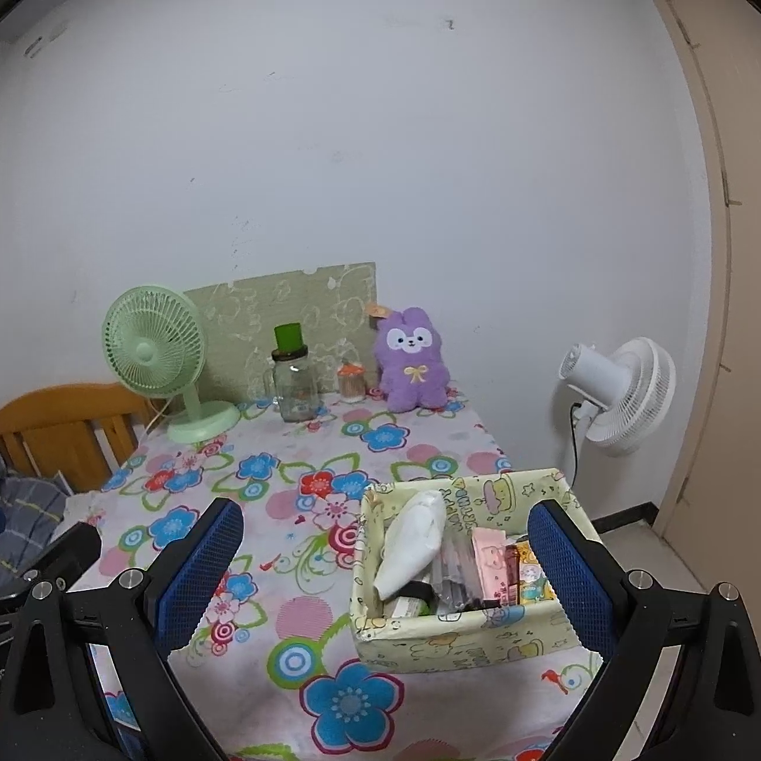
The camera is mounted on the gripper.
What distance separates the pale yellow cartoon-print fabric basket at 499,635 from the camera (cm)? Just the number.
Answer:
20.5
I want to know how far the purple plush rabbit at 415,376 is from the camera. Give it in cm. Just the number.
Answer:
68.3
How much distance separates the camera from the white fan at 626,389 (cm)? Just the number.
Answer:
66.4
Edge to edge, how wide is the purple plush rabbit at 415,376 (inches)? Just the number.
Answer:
4.8
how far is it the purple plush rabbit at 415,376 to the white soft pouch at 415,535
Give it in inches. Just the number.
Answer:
17.5
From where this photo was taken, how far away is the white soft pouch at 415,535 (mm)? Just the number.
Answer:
266
